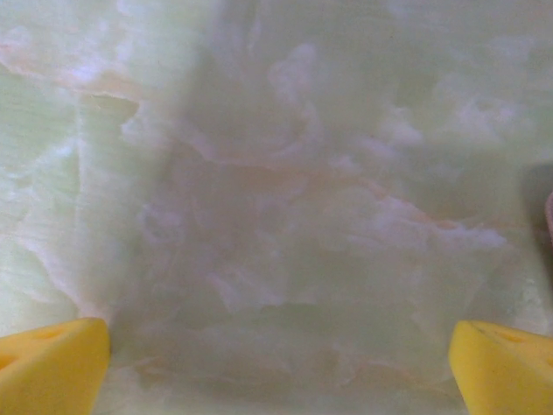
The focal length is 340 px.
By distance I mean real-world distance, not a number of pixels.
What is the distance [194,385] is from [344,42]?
0.331 ft

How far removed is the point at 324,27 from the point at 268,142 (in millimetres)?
32

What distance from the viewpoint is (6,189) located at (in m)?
0.092

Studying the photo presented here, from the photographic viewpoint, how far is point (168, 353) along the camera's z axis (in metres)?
0.095

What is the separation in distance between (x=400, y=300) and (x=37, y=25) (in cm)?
12.0

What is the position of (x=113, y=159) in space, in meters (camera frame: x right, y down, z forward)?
(-0.043, -0.013, 0.091)

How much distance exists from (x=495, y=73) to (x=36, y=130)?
0.121m

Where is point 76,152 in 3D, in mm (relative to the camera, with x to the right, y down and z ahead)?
(-53, -15, 91)

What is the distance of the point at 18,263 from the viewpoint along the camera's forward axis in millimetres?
94

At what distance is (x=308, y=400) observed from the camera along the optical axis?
9.6 centimetres

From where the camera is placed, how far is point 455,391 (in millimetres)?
95

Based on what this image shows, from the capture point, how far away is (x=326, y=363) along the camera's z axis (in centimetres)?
9.5

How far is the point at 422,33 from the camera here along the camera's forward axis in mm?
86

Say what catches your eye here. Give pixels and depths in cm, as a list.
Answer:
- bench (276, 207): 9.1 cm

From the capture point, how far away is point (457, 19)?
8.6 centimetres
